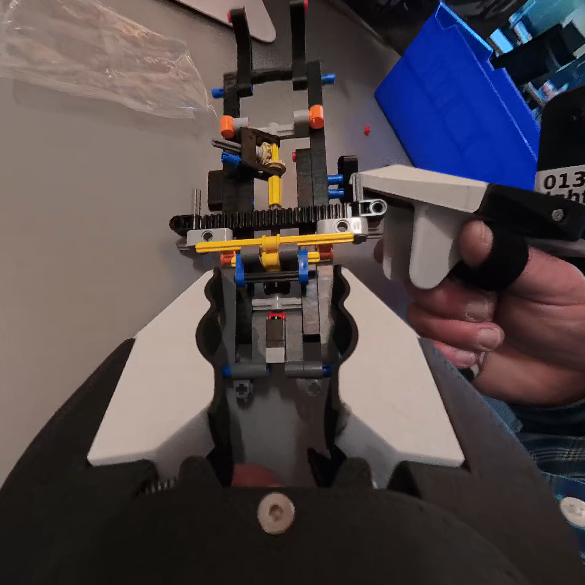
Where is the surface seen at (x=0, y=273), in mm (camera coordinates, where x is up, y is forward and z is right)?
(7, 112, -114)

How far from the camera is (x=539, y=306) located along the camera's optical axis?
18.0 centimetres

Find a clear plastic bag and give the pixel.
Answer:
(92, 58)

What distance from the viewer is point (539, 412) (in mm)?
208

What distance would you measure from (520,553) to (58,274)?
6.40 inches

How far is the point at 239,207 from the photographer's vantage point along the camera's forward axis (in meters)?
0.148

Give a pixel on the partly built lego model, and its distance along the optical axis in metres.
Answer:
(270, 183), 0.149 metres

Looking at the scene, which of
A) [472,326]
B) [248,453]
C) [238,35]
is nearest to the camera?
[248,453]

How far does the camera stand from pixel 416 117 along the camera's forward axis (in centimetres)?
38.7

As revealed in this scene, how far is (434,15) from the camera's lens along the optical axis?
34.3 centimetres

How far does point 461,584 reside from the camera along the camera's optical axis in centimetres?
4.2

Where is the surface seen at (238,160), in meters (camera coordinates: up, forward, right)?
(0.062, 0.145, -0.026)

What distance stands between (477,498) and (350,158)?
150 mm

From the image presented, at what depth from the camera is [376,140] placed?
1.216ft

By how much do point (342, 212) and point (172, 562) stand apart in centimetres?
12.8

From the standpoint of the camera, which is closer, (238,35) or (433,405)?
(433,405)

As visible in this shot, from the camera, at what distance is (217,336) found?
0.107 meters

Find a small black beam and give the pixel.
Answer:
[347,166]

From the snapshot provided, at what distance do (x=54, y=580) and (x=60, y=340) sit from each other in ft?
0.324

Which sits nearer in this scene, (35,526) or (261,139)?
(35,526)

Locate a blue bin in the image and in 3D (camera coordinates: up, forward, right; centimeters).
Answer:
(456, 98), at (21.4, 35.2, 17.9)
